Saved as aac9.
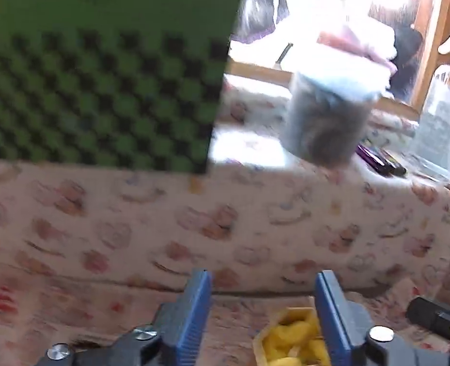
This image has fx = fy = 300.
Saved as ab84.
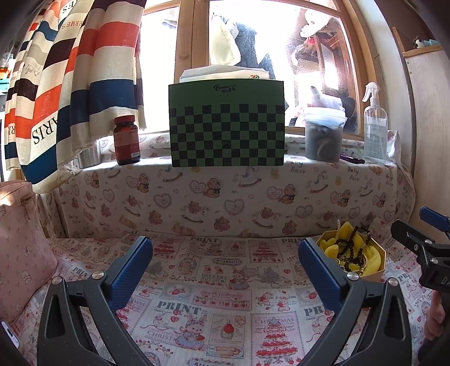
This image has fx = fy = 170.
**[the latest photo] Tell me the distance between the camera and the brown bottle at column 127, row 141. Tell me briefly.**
Roughly 11.7 in from the viewpoint.

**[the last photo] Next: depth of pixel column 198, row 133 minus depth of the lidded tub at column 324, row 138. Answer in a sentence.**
Depth difference is -1.5 in.

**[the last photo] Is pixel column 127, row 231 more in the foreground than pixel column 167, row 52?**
Yes.

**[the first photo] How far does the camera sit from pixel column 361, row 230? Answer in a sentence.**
I'd say 11.0 in.

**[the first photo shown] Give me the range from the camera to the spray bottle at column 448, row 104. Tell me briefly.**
About 10.8 in from the camera.

